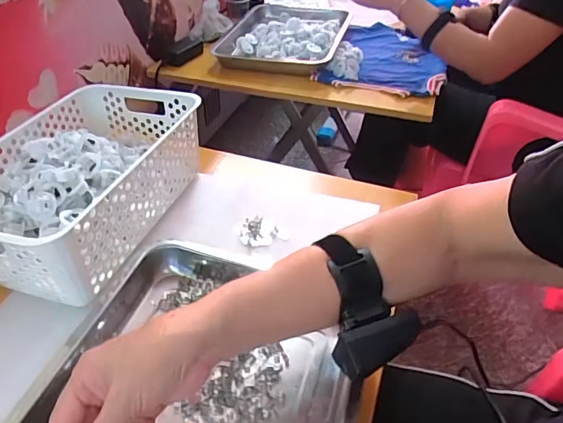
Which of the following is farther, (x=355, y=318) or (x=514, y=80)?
(x=514, y=80)

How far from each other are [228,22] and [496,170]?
0.67 metres

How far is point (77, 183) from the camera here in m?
0.55

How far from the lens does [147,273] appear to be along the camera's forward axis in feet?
1.73

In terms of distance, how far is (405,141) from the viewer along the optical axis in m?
1.12

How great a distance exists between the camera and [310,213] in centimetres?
62.5

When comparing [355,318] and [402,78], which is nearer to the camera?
[355,318]

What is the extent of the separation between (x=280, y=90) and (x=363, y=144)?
31.1 cm

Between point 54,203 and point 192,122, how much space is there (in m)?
0.20

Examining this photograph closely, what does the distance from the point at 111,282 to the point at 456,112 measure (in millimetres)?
805

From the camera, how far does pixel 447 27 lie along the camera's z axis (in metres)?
0.82

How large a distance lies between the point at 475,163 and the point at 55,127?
0.78m

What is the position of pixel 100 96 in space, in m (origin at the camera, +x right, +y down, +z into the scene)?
(-0.278, -0.176, 0.670)

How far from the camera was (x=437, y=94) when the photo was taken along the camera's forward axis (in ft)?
2.86

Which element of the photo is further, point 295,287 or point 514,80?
point 514,80

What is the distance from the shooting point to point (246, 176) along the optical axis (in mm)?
688

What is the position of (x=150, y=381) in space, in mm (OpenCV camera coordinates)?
(-90, 117, 317)

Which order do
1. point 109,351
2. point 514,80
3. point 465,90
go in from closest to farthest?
1. point 109,351
2. point 514,80
3. point 465,90

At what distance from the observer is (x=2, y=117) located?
67.8 centimetres

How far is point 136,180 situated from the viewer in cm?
52.5

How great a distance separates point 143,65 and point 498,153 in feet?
2.45

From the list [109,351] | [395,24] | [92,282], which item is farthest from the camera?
[395,24]

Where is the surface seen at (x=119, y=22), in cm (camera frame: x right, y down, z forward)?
(-31.2, -36.2, 83.2)
